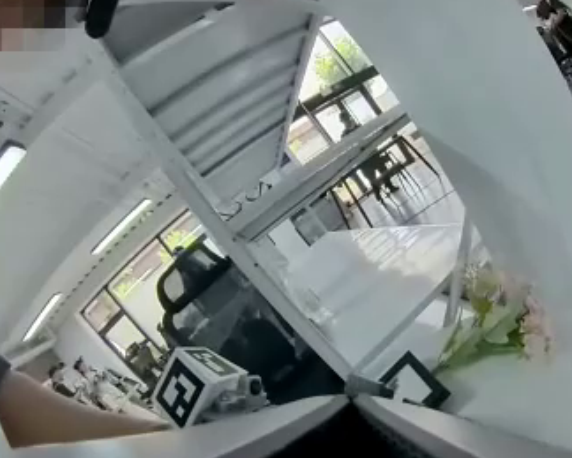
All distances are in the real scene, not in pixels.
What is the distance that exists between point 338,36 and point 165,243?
16.236 ft

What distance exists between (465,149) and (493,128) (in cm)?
7.8

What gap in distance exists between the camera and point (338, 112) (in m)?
4.713

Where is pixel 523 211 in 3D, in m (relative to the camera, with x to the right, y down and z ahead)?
(0.421, -0.046, 0.362)

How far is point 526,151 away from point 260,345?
1.134 meters

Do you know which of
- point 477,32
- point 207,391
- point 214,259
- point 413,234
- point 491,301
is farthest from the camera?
point 214,259

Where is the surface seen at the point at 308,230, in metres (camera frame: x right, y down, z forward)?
(0.294, 0.021, 3.673)

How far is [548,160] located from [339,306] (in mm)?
742

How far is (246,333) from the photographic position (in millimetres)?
1122

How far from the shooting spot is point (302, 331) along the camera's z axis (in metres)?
0.509

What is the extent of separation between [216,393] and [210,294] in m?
0.959

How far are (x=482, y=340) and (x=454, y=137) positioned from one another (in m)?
0.369

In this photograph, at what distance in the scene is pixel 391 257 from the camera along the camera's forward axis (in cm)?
94.1

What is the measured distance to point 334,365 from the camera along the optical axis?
0.512 meters

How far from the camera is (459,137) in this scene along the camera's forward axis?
41.4 centimetres

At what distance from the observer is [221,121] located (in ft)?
3.538

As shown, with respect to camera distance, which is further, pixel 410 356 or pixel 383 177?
pixel 383 177

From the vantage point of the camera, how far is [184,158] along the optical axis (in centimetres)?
113.5

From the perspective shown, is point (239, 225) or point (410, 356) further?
point (239, 225)

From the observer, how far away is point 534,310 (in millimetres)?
206

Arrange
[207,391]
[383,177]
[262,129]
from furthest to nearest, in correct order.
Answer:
[383,177] → [262,129] → [207,391]

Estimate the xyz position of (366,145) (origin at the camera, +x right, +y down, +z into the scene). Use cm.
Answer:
(18.0, -19.9, 59.9)
